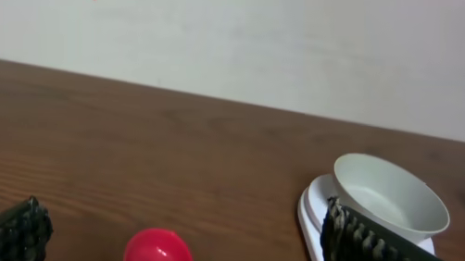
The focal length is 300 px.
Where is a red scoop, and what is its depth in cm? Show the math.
Pixel: (158, 258)
Edges: (124, 254), (190, 254)
Apparent span = 190 - 124 = 66 px
Physical span: about 6.1 cm
Distance from the camera = focal length * physical span / apparent span = 300 * 6.1 / 66 = 27.7 cm
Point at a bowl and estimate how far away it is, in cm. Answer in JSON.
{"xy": [381, 189], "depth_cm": 38.1}
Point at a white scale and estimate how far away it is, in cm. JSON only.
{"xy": [312, 207], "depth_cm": 35.5}
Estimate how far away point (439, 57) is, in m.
0.580
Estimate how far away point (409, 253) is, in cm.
6.6
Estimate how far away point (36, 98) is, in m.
0.521
